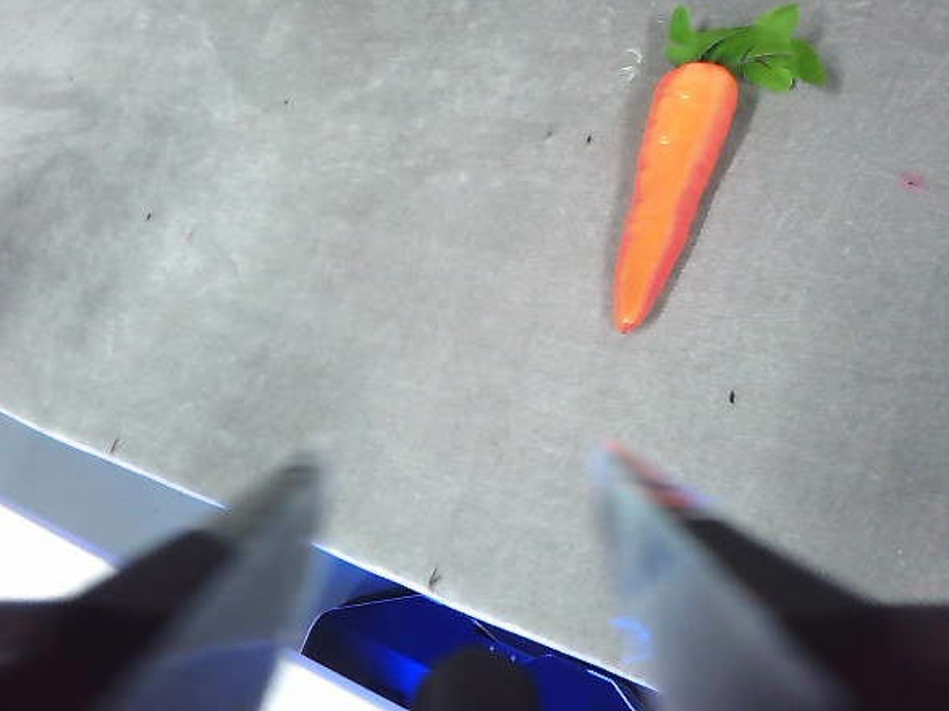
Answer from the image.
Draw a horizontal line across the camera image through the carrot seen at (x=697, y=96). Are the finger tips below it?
yes
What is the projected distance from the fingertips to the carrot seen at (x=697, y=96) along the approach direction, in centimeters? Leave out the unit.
25.5
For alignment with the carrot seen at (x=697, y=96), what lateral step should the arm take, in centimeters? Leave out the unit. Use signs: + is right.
11.4
